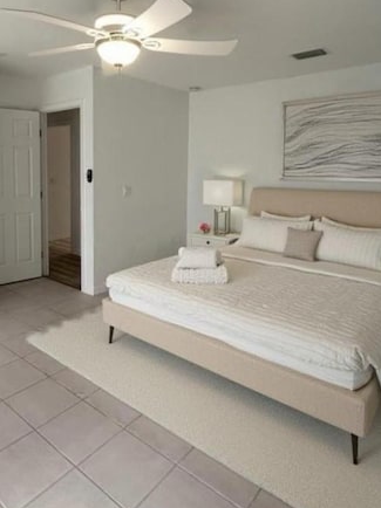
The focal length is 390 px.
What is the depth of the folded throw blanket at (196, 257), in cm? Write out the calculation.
Edges: (177, 260), (222, 260)
Physical size ≈ 34.8 cm
Size in the image = 222 - 177 = 45 px
Depth = focal length · physical size / size in the image = 390 · 34.8 / 45 = 301.6 cm
